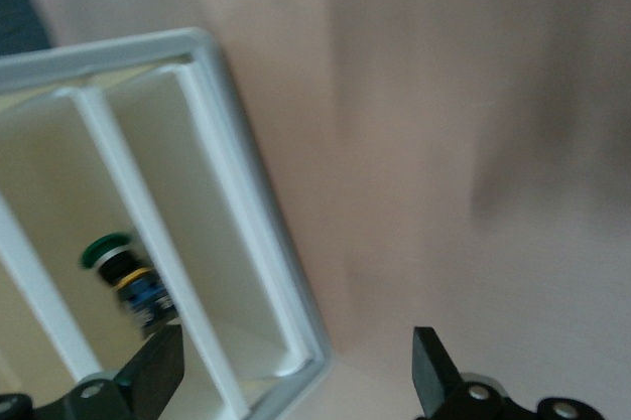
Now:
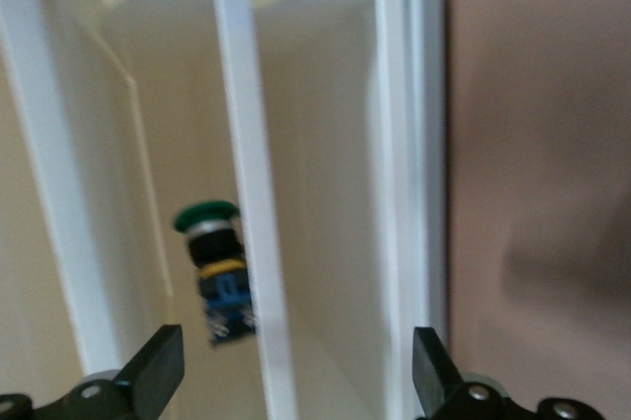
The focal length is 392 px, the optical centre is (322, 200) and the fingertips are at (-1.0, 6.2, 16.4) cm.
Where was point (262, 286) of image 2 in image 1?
[173, 277]
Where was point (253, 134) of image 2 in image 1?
[130, 177]
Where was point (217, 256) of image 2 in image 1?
[124, 271]
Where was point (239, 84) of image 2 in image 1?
[112, 149]
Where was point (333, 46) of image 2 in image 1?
[159, 102]
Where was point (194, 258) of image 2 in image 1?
[106, 279]
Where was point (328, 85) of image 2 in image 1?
[165, 129]
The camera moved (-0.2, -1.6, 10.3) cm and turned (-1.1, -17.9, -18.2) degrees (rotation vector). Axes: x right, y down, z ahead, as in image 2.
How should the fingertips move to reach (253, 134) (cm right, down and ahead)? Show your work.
In image 1: (130, 177)
Lens distortion: small
With the camera's turn undone = (130, 177) rotated by (1.1, 17.9, 18.2) degrees = (279, 136)
Disparity in x = 279 − 253 = 26 px
Pixels from centre = 279 − 322 = -43 px
Depth = (focal length × move right − pixels from centre × move ahead) / disparity = (392 × (-0.2) − (-43) × 10.3) / 26 = (-78.4 − (-442.9)) / 26 = 364.5 / 26 = 14.0 cm
Right of the camera = (x − centre x) × depth / focal length = (253 − 322) × 14.0 / 392 = -2.5 cm
Down from the camera = (y − centre y) × depth / focal length = (134 − 200) × 14.0 / 392 = -2.4 cm
From the fingertips = (right, down, depth) − fingertips = (-2.5, -2.4, 14.0) − (-1.0, 6.2, 16.4) = (-1.5, -8.6, -2.4) cm
Would the fingertips close on that exact spot? no
